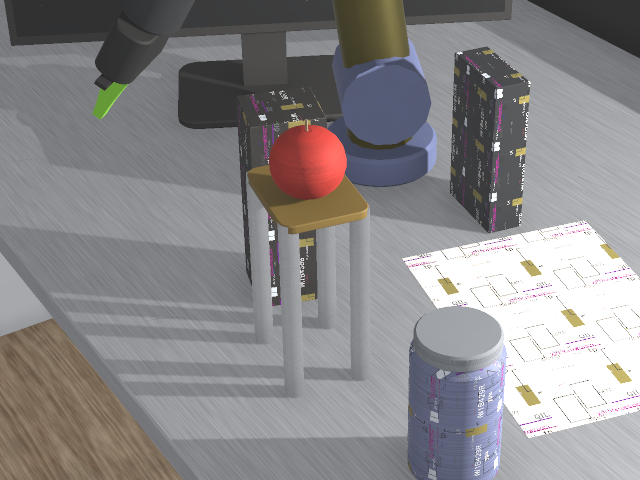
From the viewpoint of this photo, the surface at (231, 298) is 1.39 m away.
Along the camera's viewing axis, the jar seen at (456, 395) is 1.08 m out.
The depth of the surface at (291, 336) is 1.22 m.
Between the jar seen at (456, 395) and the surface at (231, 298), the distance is 0.36 m.
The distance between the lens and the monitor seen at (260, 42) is 1.72 m.
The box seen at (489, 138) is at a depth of 1.42 m.
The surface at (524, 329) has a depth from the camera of 1.33 m.
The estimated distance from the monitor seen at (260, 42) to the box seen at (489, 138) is 0.42 m.
